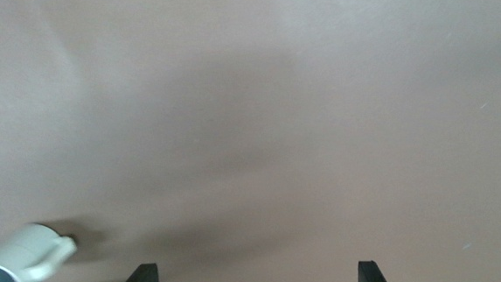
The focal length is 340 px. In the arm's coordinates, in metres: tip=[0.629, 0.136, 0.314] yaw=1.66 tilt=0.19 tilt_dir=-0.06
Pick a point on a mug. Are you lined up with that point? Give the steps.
Mug: pixel (31, 255)
Where the gripper would land: (278, 116)
Gap right in the image: about -0.331 m
Gap up in the image: about -0.170 m
Image right, in the arm's axes = (cos(yaw), sin(yaw)) = (cos(1.66), sin(1.66)) = (-0.089, 0.996)
Image up, in the arm's axes = (-sin(yaw), cos(yaw)) = (-0.996, -0.089)
Move = gap right * image right + gap up * image up = -0.331 * (-0.089, 0.996) + (-0.170) * (-0.996, -0.089) = (0.199, -0.315) m
New position = tip + move = (0.629, 0.136) + (0.199, -0.315) = (0.828, -0.179) m
Length of the move = sqrt(0.199^2 + (-0.315)^2) = 0.373 m
Lined up (within 0.02 m)? 0.373 >= 0.02, so no
